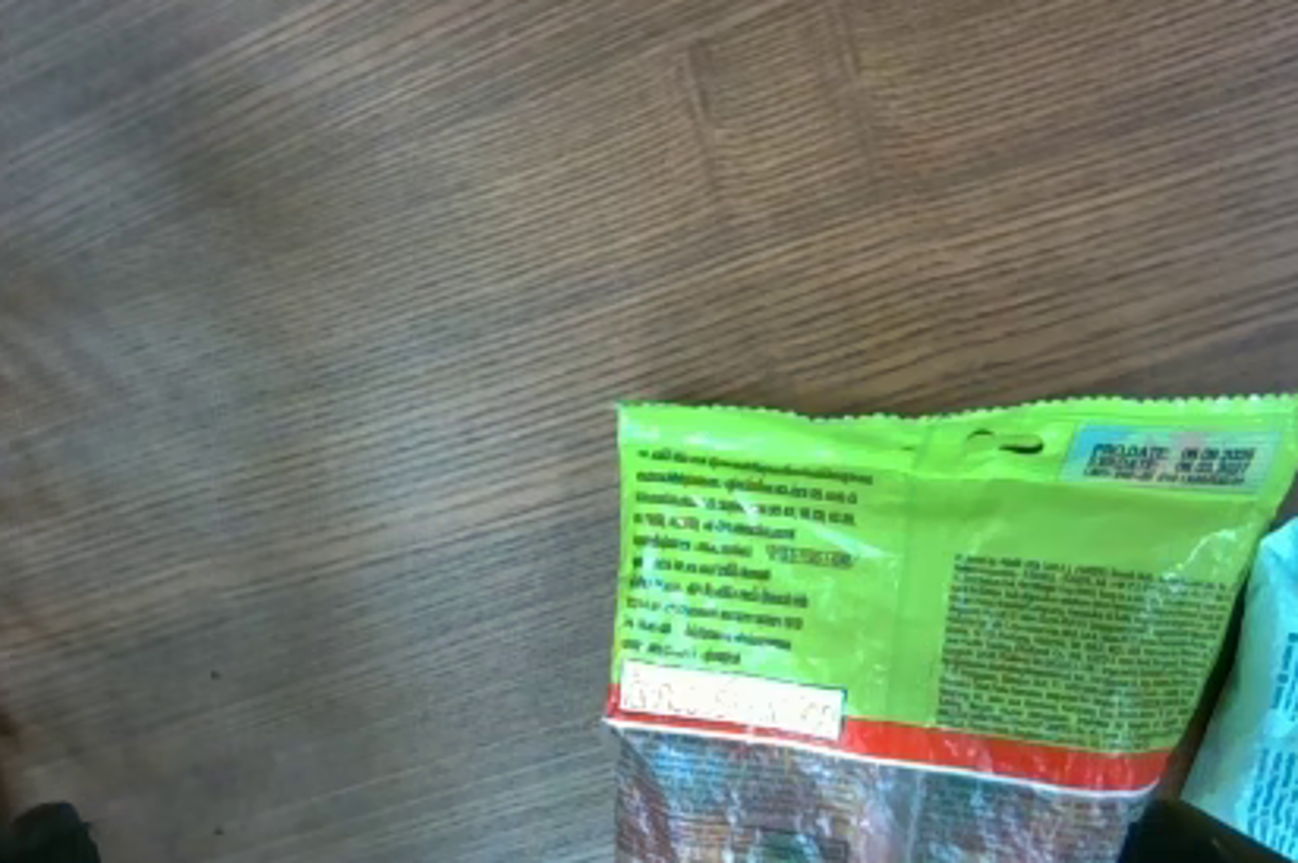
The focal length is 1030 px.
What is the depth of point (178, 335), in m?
0.267
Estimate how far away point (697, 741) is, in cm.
23.2
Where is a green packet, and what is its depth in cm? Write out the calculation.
Location: (934, 590)
Opposite edges: (610, 694), (1175, 736)
Span in pixels = √((1175 - 610)² + (736 - 694)²) = 567 px
Real span ≈ 12.2 cm
Distance = focal length · real span / span in pixels = 1030 · 12.2 / 567 = 22.2 cm
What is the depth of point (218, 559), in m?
0.273
